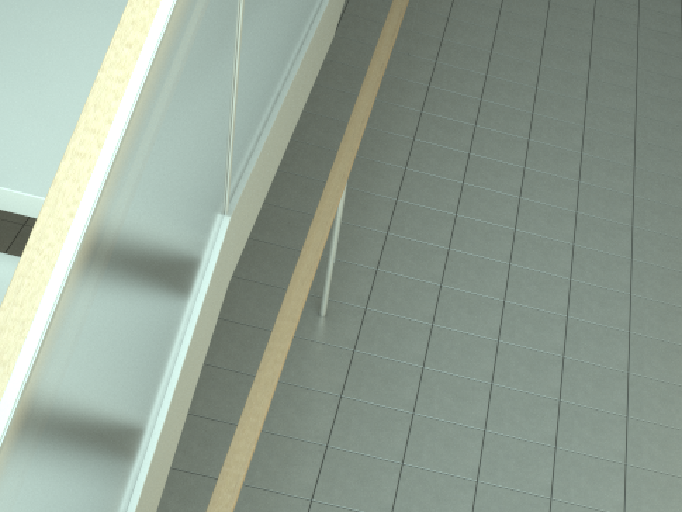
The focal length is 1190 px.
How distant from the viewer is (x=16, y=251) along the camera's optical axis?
571 cm

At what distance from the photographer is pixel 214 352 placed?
5350 mm

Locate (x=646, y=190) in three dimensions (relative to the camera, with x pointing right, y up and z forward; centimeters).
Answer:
(177, 38, 705)

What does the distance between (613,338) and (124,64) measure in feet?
12.5

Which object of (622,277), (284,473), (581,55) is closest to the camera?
(284,473)

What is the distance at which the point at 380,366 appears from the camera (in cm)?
544

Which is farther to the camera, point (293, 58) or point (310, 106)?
point (310, 106)

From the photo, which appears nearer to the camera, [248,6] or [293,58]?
[248,6]

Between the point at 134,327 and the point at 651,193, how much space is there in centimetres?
507

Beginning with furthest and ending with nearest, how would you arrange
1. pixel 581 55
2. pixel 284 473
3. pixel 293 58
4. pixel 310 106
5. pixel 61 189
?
pixel 581 55, pixel 310 106, pixel 284 473, pixel 293 58, pixel 61 189

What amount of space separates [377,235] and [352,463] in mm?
1651

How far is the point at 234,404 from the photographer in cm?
510

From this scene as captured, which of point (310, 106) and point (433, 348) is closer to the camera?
point (433, 348)

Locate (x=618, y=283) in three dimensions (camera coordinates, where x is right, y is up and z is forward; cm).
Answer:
(144, -13, 626)

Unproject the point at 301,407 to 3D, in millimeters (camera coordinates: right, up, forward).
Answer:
(-172, -639, 5146)

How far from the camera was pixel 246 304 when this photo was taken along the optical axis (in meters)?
5.66

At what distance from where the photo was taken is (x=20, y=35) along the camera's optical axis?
399 centimetres

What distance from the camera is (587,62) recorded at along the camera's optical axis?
8.23 meters

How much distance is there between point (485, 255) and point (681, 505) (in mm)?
1818

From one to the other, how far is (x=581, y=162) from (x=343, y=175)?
8.44ft

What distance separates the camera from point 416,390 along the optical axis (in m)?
5.34

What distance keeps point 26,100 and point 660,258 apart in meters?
3.86

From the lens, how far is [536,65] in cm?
806
